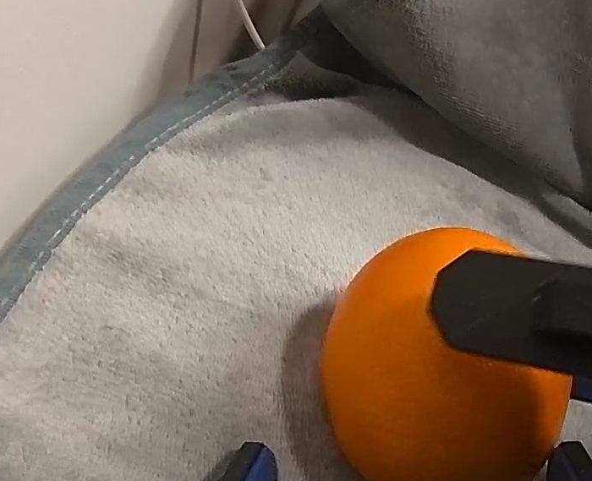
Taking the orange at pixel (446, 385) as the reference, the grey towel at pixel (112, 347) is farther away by 0.032 meters.
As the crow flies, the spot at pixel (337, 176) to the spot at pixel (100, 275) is 0.104 meters.
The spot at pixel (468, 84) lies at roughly 0.229 meters from the camera.
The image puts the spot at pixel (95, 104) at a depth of 0.163 meters.
